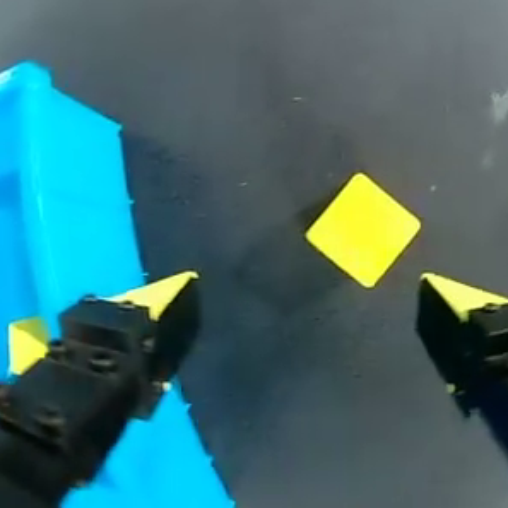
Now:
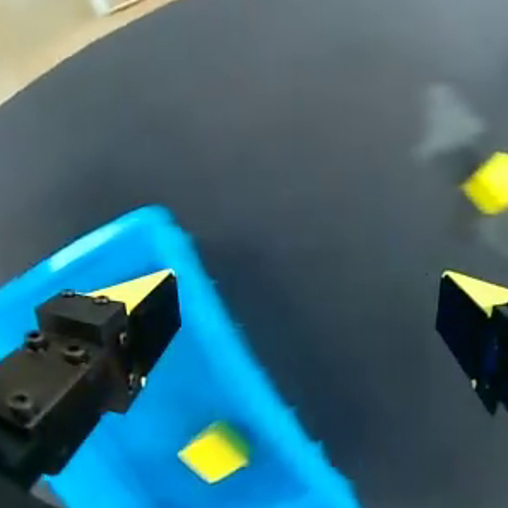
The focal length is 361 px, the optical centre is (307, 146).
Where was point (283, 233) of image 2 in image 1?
[254, 169]
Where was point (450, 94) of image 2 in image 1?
out of view
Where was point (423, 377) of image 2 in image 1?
[385, 433]
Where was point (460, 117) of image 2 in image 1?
out of view
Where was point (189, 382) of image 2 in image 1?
hidden
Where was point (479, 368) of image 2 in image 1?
on the gripper
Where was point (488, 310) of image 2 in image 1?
on the gripper
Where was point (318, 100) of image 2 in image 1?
out of view
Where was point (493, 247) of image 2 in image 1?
out of view
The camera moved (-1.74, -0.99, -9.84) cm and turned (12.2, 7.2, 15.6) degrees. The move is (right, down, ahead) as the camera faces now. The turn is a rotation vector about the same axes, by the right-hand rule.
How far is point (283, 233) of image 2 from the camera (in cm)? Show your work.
In image 1: (254, 169)
Lens distortion: small
With the camera's turn undone = (254, 169) rotated by (-12.2, -7.2, -15.6) degrees = (223, 270)
Shift in x = 223 − 283 = -60 px
Pixels from centre = 223 − 307 = -84 px
Depth = (focal length × move right − pixels from centre × move ahead) / shift = (361 × (-1.74) − (-84) × (-9.84)) / (-60) = (-628.14 − 826.56) / (-60) = -1454.7 / (-60) = 24.2 cm
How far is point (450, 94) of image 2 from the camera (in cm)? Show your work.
In image 1: out of view, so can't triangulate
Depth ≈ 29.4 cm
